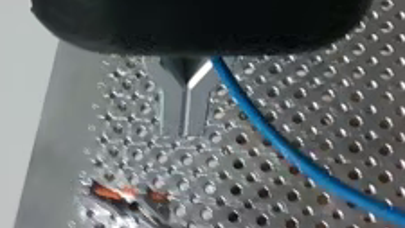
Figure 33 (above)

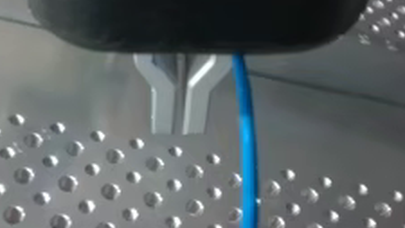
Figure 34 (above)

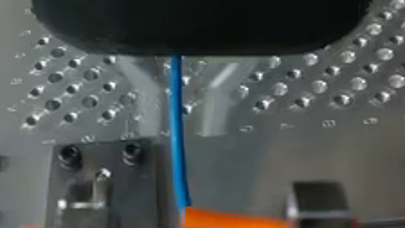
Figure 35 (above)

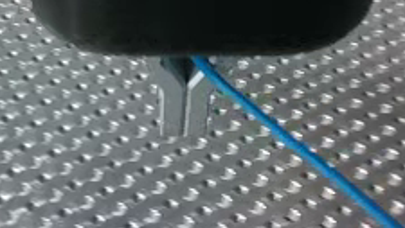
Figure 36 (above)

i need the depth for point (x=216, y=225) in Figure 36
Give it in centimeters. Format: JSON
{"estimate_cm": 32.5}
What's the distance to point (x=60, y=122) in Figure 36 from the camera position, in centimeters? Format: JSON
{"estimate_cm": 36.0}
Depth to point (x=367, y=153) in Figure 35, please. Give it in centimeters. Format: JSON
{"estimate_cm": 26.9}
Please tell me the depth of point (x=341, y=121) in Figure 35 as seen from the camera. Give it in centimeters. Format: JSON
{"estimate_cm": 28.1}
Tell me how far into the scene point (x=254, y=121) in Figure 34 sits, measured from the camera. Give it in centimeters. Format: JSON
{"estimate_cm": 29.9}
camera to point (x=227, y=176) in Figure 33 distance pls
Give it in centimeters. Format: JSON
{"estimate_cm": 41.3}
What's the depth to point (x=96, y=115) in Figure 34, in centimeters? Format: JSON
{"estimate_cm": 27.4}
